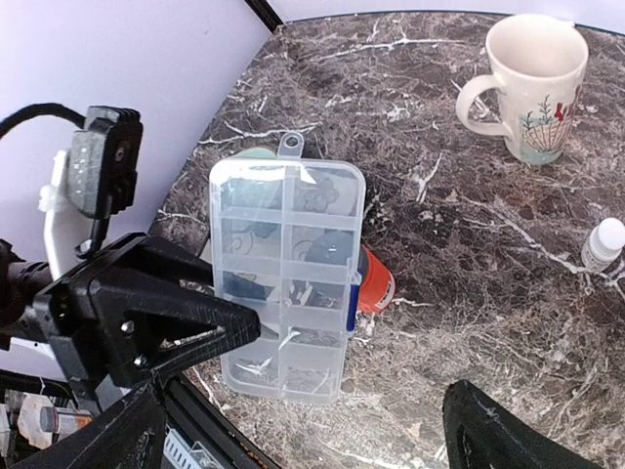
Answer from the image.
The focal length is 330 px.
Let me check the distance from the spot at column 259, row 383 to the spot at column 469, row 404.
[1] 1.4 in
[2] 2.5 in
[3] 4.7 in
[3] 4.7 in
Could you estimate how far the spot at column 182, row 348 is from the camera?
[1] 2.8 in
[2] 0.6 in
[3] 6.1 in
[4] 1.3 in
[3] 6.1 in
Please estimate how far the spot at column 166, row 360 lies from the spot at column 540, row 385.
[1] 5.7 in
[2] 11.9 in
[2] 11.9 in
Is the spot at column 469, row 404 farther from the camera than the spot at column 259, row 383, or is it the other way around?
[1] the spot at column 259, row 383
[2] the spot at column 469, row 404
[1] the spot at column 259, row 383
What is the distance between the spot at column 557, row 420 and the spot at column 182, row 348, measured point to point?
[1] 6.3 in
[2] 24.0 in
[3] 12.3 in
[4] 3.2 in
[3] 12.3 in
